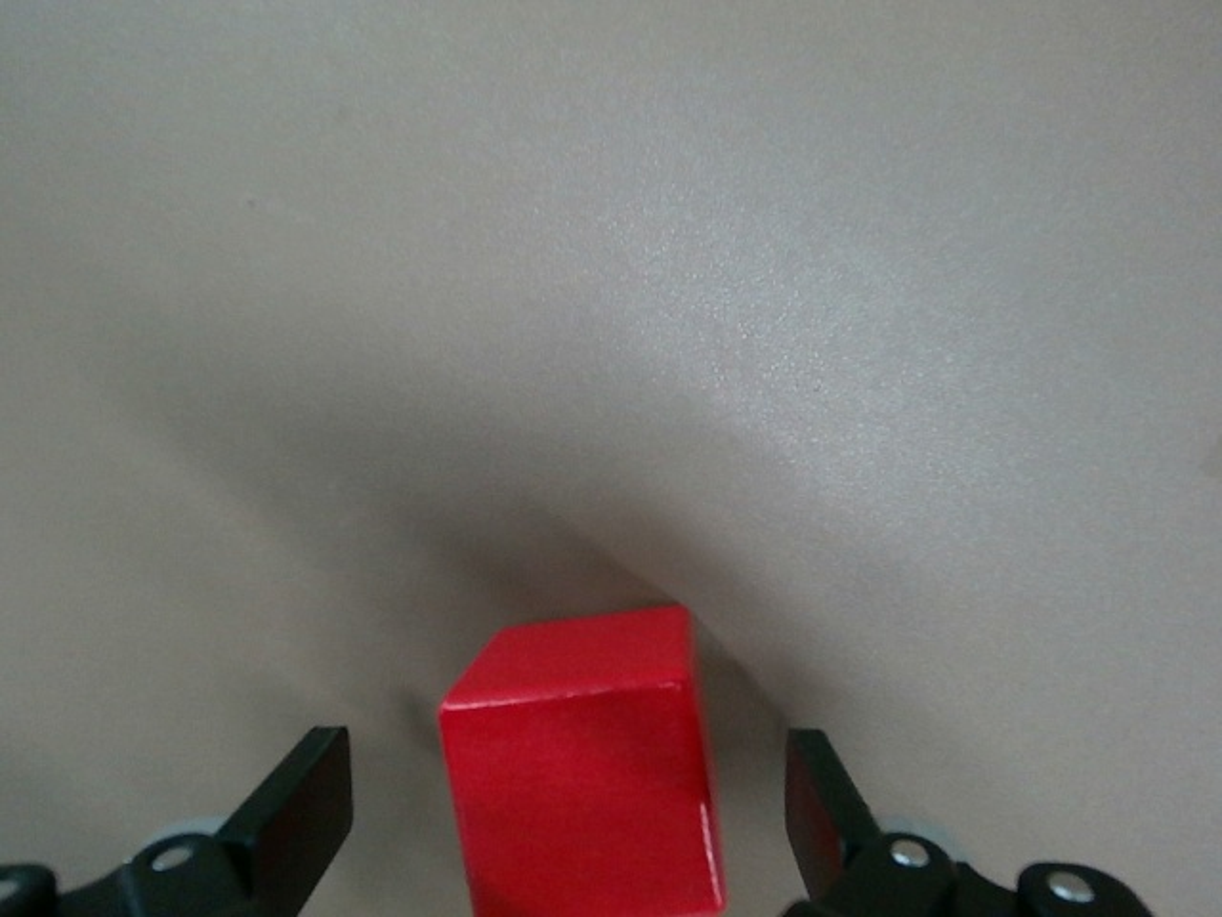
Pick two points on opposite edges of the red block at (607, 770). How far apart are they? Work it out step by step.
Actual size: about 4.8 cm
Edge pixels: (453, 791), (707, 758)
Size in the image = sqrt((707 - 453)^2 + (791 - 758)^2) = 256 px
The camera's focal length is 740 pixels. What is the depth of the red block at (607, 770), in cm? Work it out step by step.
Depth = focal length * actual size / size in the image = 740 * 4.8 / 256 = 13.9 cm
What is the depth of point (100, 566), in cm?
19.2
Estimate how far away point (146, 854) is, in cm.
10.4
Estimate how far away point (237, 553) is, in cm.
18.9
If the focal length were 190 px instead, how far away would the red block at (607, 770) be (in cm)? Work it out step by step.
Depth = focal length * actual size / size in the image = 190 * 4.8 / 256 = 3.6 cm
